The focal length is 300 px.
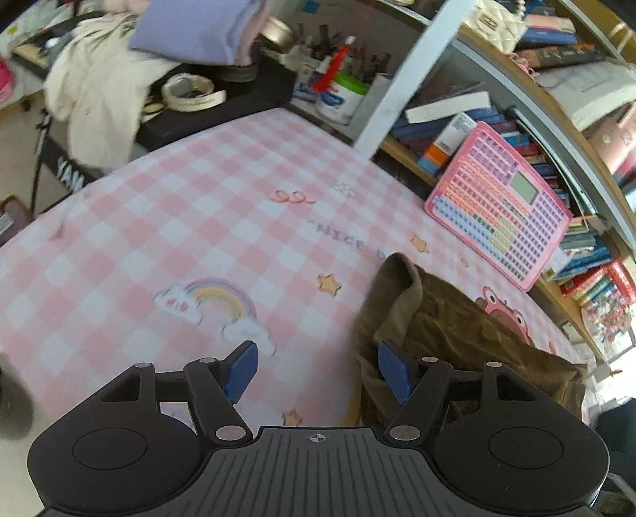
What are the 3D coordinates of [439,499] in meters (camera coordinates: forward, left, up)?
(0.038, -0.021, -0.040)

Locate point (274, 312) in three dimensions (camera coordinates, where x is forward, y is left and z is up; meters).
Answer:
(0.252, 0.038, -0.033)

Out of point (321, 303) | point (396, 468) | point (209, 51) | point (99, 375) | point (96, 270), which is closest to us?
point (396, 468)

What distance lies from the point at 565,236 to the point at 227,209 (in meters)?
0.705

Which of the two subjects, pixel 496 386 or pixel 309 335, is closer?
pixel 496 386

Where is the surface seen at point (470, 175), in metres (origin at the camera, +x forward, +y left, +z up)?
(0.474, -0.277, 0.180)

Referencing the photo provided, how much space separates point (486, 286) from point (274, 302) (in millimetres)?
391

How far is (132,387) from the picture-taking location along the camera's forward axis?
0.256 ft

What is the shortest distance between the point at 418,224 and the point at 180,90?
43.4 centimetres

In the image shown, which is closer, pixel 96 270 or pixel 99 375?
pixel 99 375

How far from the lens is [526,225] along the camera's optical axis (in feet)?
1.606

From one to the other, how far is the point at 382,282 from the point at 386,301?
1.06 inches

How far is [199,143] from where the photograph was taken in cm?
34.7

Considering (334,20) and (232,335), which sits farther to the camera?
(334,20)

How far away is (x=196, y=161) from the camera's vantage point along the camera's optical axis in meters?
0.323

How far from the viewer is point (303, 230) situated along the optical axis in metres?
0.332

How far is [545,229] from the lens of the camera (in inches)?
19.15

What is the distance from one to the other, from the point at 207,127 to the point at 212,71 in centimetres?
11.8

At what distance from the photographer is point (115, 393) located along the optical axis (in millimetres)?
72

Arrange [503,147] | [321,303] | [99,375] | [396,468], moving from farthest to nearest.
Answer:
[503,147] → [321,303] → [99,375] → [396,468]

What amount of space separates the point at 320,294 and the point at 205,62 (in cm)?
37.9

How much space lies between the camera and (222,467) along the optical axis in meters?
0.048

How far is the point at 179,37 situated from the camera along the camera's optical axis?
11.51 inches
